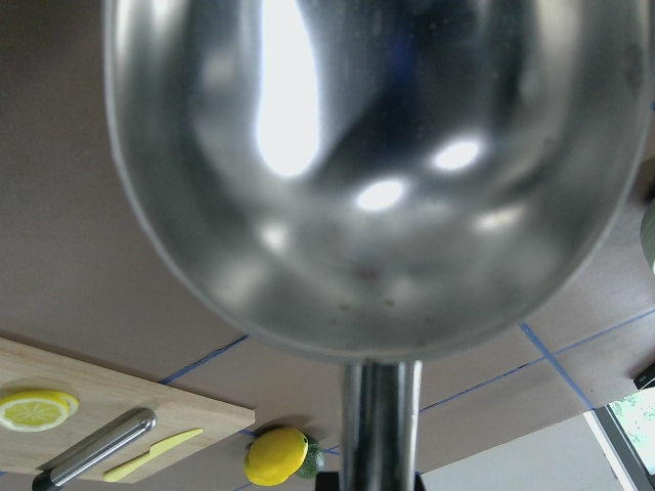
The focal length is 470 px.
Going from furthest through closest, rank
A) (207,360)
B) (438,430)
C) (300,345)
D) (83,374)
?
(438,430), (207,360), (83,374), (300,345)

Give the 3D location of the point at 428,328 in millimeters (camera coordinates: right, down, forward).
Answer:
(22, 19, 103)

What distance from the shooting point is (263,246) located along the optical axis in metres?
0.108

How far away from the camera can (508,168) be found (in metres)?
0.110

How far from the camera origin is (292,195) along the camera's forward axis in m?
0.109

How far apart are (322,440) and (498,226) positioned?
0.731 metres

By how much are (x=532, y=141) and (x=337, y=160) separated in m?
0.046

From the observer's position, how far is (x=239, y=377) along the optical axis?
538mm

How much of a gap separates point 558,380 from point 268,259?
0.806 meters

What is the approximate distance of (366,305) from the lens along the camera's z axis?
0.103m

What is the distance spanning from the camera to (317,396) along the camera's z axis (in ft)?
2.043

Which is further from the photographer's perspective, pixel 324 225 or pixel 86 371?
pixel 86 371

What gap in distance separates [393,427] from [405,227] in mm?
44

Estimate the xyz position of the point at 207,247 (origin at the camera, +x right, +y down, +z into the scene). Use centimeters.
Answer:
(-2.8, 0.1, 11.0)

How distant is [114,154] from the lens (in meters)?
0.282

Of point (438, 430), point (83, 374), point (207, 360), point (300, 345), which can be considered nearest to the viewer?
point (300, 345)

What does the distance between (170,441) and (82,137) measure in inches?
17.28

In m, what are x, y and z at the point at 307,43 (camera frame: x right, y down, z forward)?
(-0.005, -0.045, 0.106)

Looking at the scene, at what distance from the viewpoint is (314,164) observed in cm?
10.8

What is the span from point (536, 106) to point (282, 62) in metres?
0.059

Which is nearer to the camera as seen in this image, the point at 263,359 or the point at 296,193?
the point at 296,193

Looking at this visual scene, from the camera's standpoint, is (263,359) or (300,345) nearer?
(300,345)

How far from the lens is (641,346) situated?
2.427 ft
